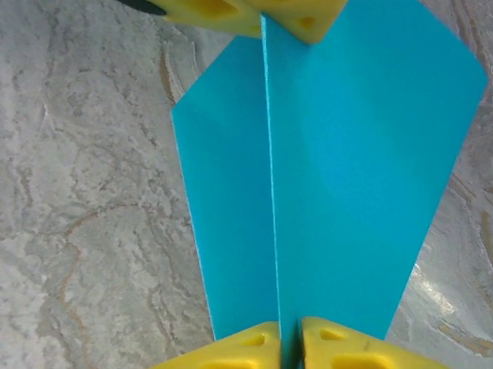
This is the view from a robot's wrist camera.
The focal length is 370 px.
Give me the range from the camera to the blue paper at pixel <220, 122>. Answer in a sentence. Along the camera's viewing axis, the blue paper at pixel <220, 122> is 0.123 meters out.
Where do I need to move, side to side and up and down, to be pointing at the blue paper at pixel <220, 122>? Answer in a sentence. For the TCP to aim directly at the blue paper at pixel <220, 122>, the required in-plane correction is 0.024 meters left and 0.042 meters up.
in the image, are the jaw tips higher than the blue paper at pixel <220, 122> No.
